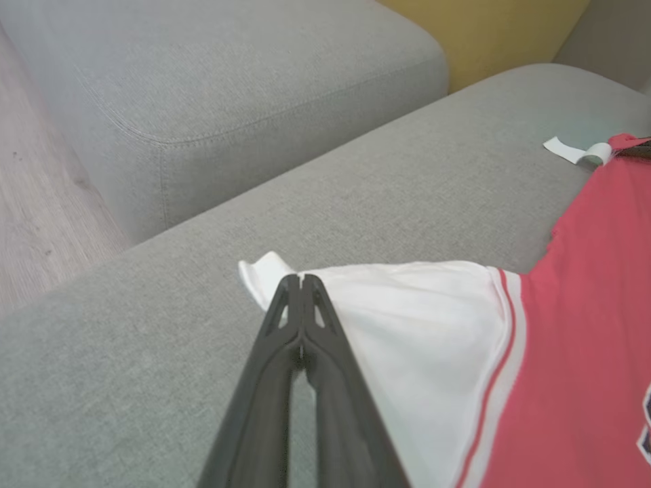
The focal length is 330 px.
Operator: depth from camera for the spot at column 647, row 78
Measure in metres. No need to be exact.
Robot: It's 0.67 m away.
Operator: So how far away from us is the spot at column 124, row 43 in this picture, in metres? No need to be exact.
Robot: It's 0.39 m away.
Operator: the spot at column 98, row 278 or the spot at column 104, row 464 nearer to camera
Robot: I'd say the spot at column 104, row 464.
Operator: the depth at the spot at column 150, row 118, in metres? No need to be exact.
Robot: That's 0.34 m.
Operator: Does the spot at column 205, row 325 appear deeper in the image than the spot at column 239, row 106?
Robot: no
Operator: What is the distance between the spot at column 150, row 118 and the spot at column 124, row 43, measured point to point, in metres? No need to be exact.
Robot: Roughly 0.14 m in a straight line.
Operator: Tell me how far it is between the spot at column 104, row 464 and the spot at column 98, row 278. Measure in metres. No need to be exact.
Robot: I'd say 0.11 m.
